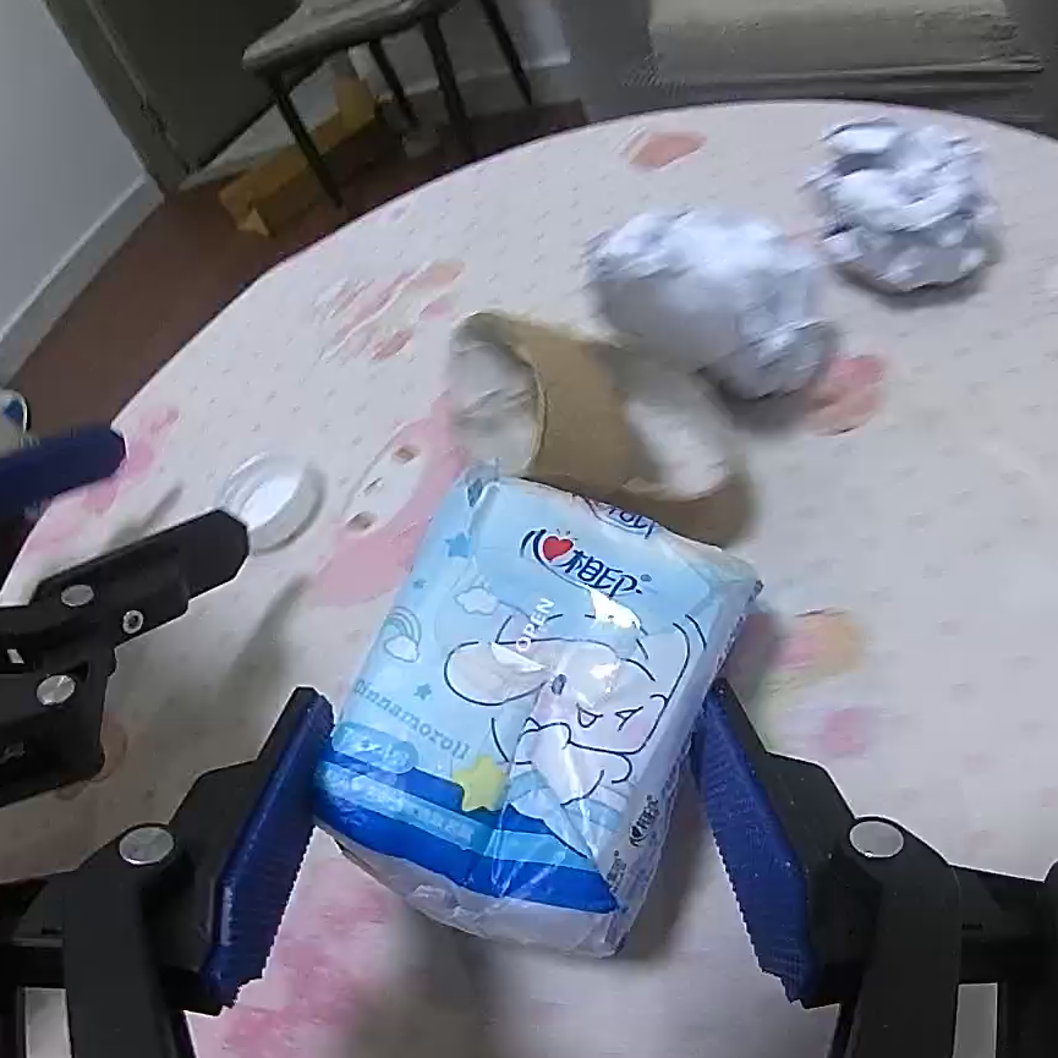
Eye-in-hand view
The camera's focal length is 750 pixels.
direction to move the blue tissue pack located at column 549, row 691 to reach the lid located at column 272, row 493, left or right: left
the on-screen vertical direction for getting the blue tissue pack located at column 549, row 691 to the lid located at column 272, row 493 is up
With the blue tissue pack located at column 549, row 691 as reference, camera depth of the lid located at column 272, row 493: farther.
